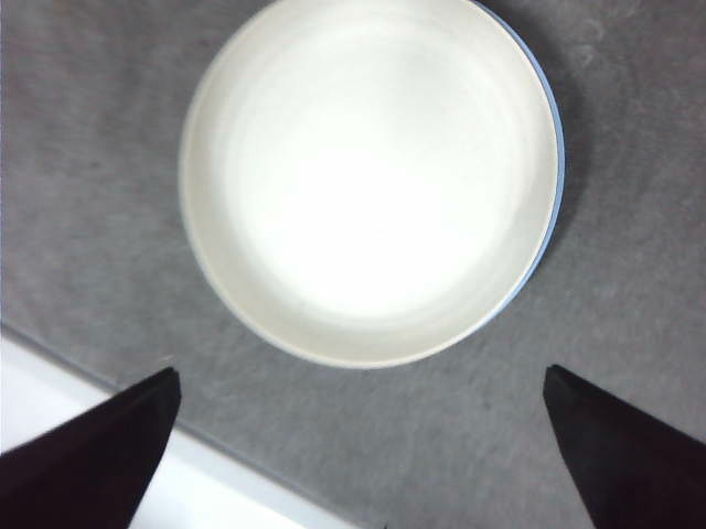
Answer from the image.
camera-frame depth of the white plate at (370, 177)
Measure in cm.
29.5 centimetres
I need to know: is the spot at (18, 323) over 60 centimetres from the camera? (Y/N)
N
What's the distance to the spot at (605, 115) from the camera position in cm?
25.7 centimetres
